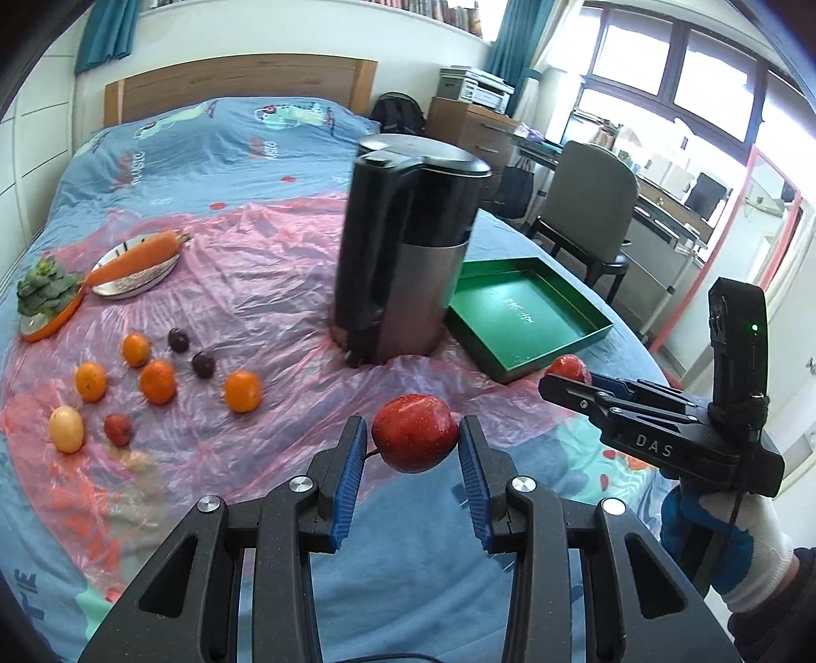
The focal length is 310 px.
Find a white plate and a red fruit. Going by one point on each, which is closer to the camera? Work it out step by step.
White plate: at (154, 275), depth ~ 36.0 cm
Red fruit: at (414, 431), depth ~ 10.7 cm
Depths: 10.7 < 36.0
Answer: red fruit
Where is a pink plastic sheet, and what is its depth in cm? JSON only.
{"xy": [250, 288], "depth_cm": 37.4}
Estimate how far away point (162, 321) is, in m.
0.31
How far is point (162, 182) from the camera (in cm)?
64.1
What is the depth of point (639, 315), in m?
1.49
